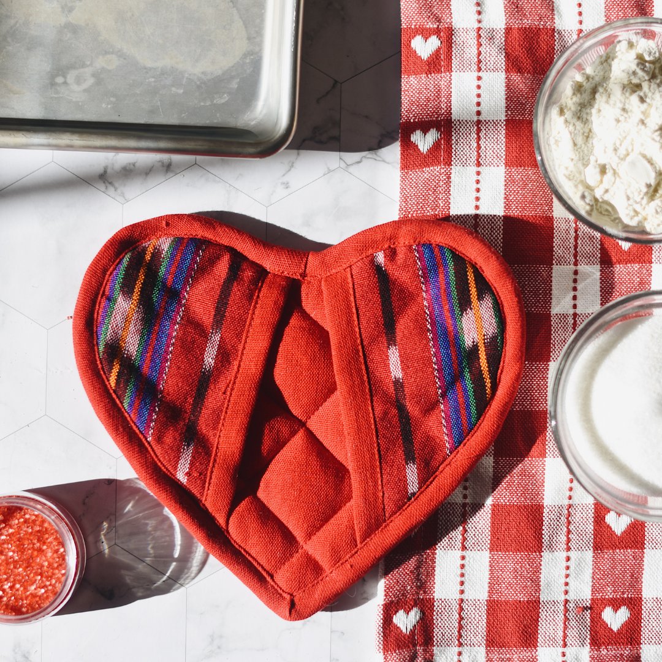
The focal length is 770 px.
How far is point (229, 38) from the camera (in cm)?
34.6
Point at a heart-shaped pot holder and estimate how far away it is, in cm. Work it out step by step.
Pixel: (298, 387)
Edges: (80, 374), (513, 397)
Apparent span = √((513 − 80)² + (397 − 374)²) = 434 px
Real span ≈ 19.5 cm
Distance from the camera = focal length × real span ÷ apparent span = 770 × 19.5 ÷ 434 = 34.6 cm
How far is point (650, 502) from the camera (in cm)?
32.5
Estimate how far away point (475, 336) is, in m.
0.337
